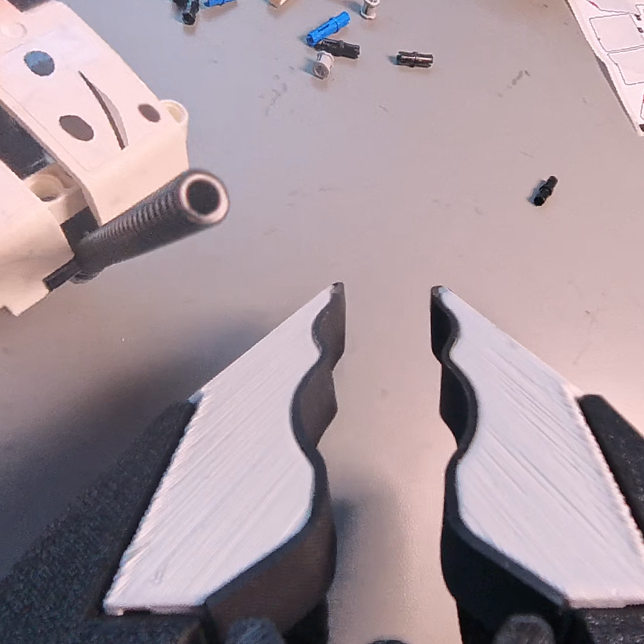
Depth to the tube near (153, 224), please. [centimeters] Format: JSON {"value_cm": 9.8}
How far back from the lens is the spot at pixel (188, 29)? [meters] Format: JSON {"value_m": 0.221}
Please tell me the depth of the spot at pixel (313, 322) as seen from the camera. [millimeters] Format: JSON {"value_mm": 118}
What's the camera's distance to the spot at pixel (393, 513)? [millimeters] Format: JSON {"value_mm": 161}
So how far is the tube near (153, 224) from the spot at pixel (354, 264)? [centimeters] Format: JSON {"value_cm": 10.4}
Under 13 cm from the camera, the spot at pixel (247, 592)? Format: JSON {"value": true}
